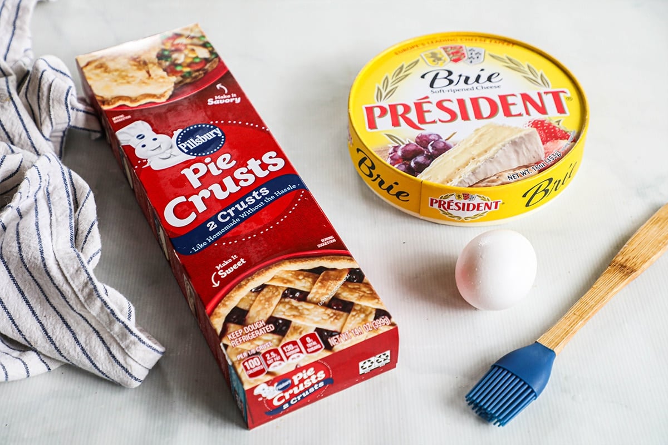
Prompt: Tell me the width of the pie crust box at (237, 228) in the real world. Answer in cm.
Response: 8.4 cm

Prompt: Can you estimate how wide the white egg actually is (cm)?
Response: 4.6 cm

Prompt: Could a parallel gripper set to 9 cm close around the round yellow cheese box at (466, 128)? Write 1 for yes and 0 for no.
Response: 0

